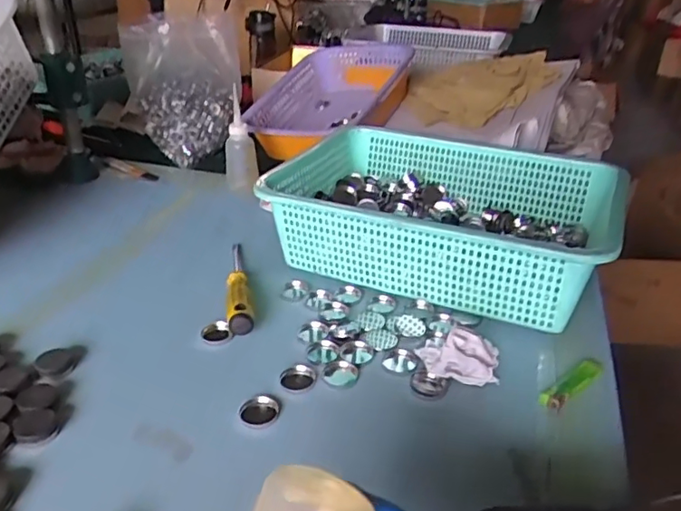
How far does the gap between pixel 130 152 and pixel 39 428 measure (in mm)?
739

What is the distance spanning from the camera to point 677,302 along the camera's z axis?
3.962 feet

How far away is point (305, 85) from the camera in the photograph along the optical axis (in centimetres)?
129.8

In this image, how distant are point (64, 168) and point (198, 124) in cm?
24.7

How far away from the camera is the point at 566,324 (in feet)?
2.00

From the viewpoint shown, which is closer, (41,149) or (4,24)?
(4,24)

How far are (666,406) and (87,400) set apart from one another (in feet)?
6.82

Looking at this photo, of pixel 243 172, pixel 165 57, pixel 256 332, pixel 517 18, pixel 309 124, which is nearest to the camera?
pixel 256 332

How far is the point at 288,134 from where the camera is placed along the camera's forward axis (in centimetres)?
100.5

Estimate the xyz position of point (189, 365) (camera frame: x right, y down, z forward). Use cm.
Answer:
(-15.0, 10.9, 57.6)

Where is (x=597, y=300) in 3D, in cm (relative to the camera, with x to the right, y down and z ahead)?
(26.1, 4.6, 58.8)

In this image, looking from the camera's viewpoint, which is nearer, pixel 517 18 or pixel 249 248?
pixel 249 248

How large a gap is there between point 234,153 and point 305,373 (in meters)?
0.50

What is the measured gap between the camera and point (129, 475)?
1.499ft

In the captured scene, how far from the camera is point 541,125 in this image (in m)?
0.88

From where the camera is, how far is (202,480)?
45.4 centimetres

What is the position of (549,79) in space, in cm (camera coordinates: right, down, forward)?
(40.1, -33.8, 111.1)

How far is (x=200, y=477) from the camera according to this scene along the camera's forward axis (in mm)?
456

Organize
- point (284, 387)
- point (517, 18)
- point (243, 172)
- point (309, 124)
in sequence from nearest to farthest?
point (284, 387) < point (243, 172) < point (309, 124) < point (517, 18)

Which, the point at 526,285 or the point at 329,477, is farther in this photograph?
the point at 526,285

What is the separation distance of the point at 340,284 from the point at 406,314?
0.317ft

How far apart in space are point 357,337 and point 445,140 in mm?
358

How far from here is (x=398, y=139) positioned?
2.840ft
